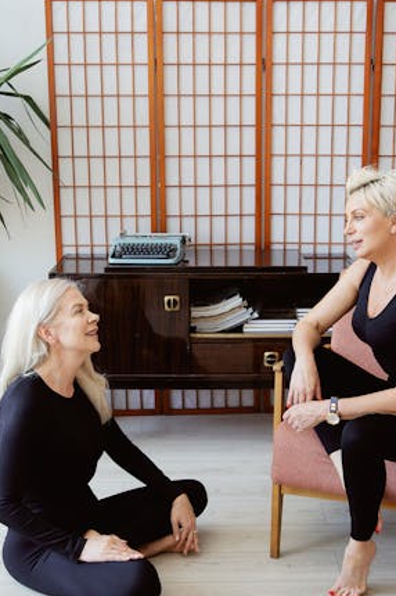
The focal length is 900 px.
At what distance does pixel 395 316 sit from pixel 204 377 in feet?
4.14

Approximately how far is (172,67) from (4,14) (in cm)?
72

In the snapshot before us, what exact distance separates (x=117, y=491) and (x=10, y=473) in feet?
3.10

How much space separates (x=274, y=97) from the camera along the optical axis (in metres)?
3.87

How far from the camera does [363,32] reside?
12.4ft

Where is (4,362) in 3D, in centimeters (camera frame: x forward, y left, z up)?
(248, 52, -18)

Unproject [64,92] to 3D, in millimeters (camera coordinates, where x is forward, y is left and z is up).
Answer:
(3871, 562, 865)

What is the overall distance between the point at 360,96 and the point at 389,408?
182 cm

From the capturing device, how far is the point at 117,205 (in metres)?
3.97

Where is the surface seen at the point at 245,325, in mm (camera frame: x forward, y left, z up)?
(3656, -194, -110)

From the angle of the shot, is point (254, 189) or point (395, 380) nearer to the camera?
point (395, 380)

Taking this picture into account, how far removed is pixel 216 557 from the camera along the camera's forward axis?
2.79 metres

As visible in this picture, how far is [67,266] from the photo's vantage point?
369cm

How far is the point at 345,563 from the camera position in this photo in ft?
8.37

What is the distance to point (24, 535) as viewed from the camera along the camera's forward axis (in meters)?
2.48

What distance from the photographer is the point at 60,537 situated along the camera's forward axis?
2472mm

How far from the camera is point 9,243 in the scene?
4.01 metres

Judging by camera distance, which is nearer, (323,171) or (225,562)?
(225,562)

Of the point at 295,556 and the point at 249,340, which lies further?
the point at 249,340

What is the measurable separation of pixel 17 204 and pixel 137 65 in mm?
783

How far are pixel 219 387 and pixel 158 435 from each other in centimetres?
43
